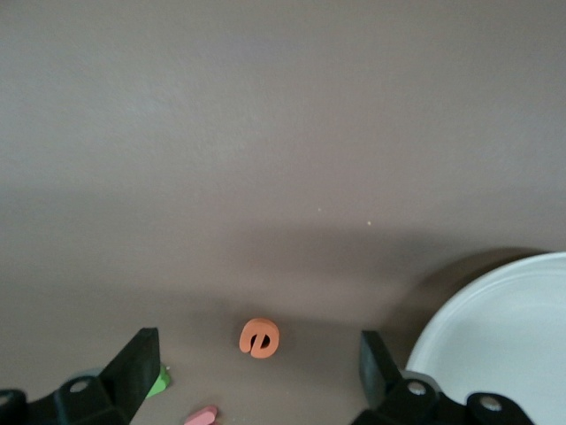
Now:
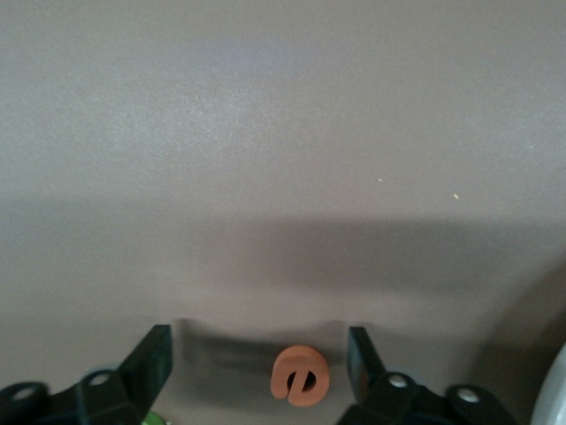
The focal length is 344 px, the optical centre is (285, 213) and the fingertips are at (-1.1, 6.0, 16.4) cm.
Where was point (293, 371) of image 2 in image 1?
[254, 334]
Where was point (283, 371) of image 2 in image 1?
[248, 334]
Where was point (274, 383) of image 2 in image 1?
[242, 342]
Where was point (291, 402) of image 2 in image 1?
[252, 355]
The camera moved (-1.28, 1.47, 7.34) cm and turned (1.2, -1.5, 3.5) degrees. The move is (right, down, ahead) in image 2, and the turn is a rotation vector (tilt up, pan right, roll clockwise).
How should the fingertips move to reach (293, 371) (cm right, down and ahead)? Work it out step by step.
Same point in image 1: (254, 334)
Lens distortion: small
With the camera's turn undone = (254, 334) rotated by (-1.2, 1.5, -3.5) degrees = (271, 343)
Parallax in y = 343 − 371 = -28 px
Pixels from centre = 343 − 213 = 130 px
Depth = (focal length × move down − pixels from centre × move ahead) / parallax = (344 × 1.47 − 130 × 7.34) / (-28) = (505.68 − 954.2) / (-28) = -448.52 / (-28) = 16.0 cm
Right of the camera = (x − centre x) × depth / focal length = (293 − 285) × 16.0 / 344 = 0.4 cm
Down from the camera = (y − centre y) × depth / focal length = (371 − 213) × 16.0 / 344 = 7.3 cm
From the fingertips = (right, down, depth) − fingertips = (0.4, 7.3, 16.0) − (-1.1, 6.0, 16.4) = (1.5, 1.3, -0.4) cm
Between the fingers? maybe
